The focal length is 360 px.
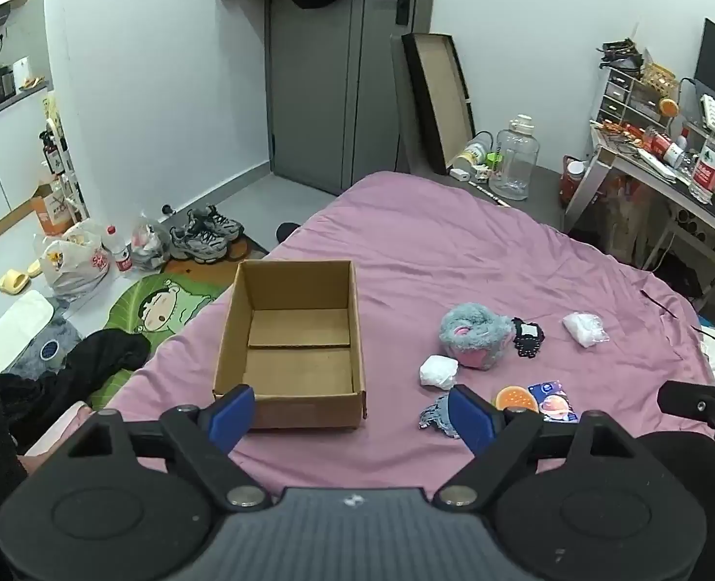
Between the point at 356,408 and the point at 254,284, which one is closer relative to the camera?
the point at 356,408

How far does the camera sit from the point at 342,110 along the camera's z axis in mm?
1387

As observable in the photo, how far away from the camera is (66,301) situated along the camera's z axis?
1.063 m

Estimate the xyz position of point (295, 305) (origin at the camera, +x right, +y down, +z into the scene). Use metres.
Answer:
(-0.087, 0.020, 0.510)

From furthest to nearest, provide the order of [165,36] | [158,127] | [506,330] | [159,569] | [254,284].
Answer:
[158,127] → [165,36] → [254,284] → [506,330] → [159,569]

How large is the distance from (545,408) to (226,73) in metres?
1.596

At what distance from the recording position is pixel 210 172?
4.800 feet

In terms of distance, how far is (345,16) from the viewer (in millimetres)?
1107

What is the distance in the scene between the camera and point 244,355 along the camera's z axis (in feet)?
1.475

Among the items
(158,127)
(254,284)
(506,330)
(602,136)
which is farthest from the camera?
(158,127)

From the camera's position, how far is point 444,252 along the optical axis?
63.7 centimetres

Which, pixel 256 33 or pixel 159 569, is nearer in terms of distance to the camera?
pixel 159 569

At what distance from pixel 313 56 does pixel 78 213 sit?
1240 mm

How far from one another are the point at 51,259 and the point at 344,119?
4.187 feet

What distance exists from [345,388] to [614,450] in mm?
377

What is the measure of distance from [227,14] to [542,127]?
128.6 centimetres

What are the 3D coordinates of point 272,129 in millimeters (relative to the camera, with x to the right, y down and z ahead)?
(-416, -802, 1646)

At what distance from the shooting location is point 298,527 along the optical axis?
0.050 metres

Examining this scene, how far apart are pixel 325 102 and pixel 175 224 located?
800 mm

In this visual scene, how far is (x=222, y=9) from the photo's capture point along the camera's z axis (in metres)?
1.063

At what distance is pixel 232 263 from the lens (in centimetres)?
126.7

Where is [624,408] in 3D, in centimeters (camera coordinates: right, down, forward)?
(38.5, 16.5, 39.8)

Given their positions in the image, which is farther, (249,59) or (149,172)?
(249,59)
